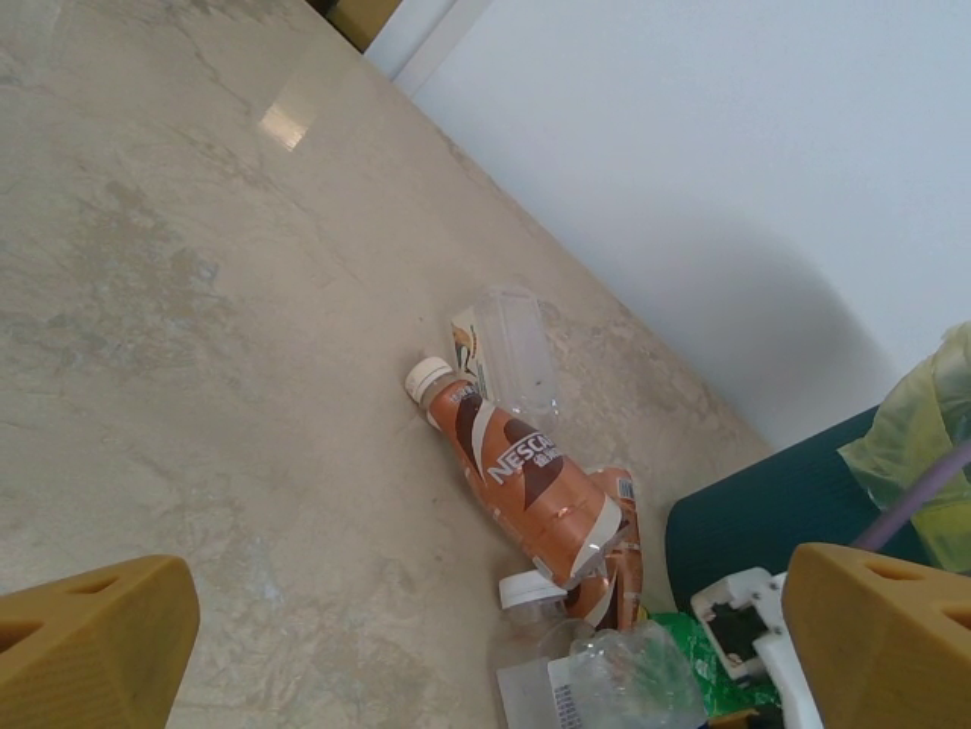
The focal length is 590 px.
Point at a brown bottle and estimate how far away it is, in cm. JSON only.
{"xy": [540, 497], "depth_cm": 33.0}
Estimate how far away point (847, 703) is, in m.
0.076
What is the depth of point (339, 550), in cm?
31.4
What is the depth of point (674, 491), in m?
0.594
